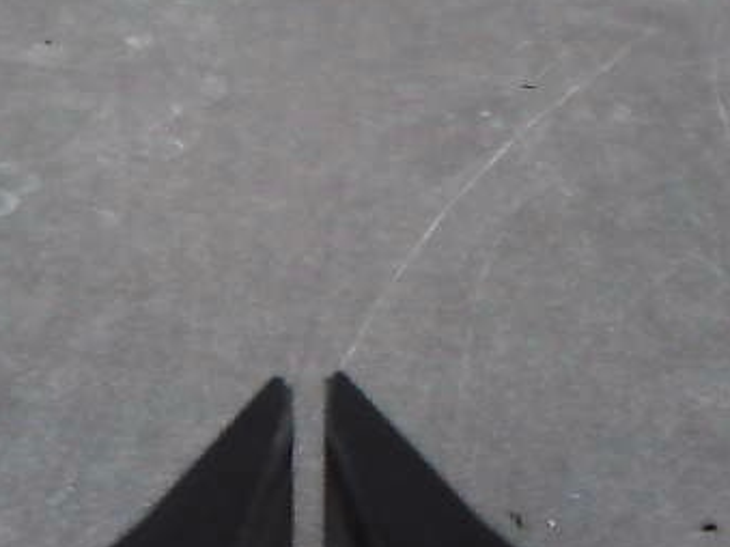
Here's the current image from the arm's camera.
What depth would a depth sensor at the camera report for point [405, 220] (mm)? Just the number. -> 363
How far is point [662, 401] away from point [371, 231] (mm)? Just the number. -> 112
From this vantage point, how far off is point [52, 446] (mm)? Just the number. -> 259
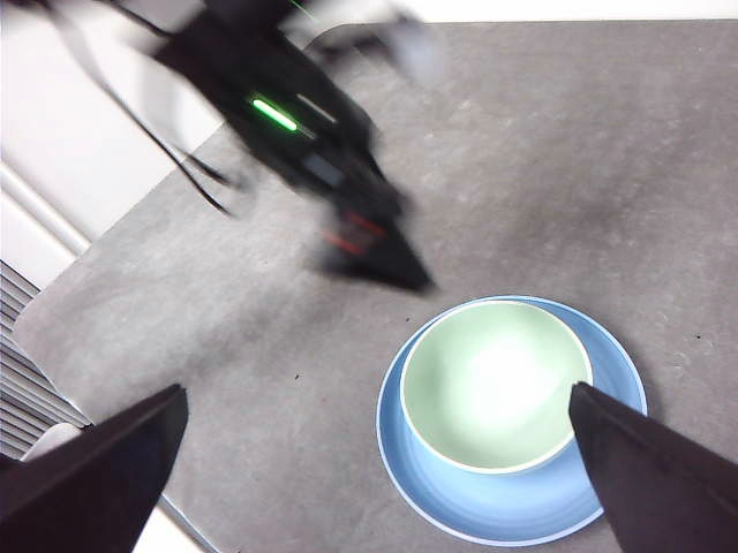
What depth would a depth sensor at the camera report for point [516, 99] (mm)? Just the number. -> 666
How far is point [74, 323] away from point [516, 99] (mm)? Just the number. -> 639
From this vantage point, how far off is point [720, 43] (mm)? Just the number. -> 602
